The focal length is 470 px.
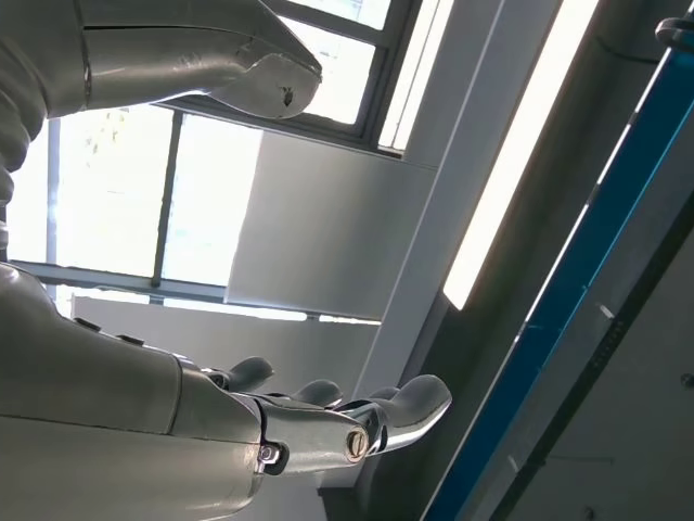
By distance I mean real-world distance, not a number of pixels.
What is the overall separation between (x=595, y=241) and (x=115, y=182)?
1.87m

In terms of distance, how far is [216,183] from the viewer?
2.05m

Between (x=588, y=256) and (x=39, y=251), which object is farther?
(x=39, y=251)

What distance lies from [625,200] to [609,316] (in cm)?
38.2

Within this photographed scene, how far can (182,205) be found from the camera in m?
2.09

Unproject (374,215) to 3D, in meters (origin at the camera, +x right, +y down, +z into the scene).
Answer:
(0.121, -0.201, 2.112)

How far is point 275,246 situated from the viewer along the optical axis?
7.004ft

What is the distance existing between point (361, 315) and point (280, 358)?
0.52 m

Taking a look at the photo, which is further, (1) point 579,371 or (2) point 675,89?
(1) point 579,371

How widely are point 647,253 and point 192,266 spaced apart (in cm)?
185.2

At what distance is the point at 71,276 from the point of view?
2.25m

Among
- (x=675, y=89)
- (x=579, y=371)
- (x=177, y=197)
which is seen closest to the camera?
(x=675, y=89)

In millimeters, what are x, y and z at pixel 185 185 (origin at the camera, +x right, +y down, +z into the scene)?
(-714, -334, 2037)

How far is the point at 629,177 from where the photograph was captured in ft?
3.86

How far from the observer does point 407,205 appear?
6.905 feet

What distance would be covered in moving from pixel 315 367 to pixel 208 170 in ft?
4.00

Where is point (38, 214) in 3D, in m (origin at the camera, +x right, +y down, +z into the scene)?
(-1.426, -0.213, 2.074)

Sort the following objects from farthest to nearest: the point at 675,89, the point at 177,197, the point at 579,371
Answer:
the point at 177,197 → the point at 579,371 → the point at 675,89

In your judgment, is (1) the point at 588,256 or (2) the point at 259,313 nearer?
(1) the point at 588,256

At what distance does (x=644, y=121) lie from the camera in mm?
1119

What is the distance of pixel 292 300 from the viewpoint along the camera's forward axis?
7.569 ft

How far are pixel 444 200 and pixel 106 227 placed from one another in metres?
1.54

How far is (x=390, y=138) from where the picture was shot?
1986 mm
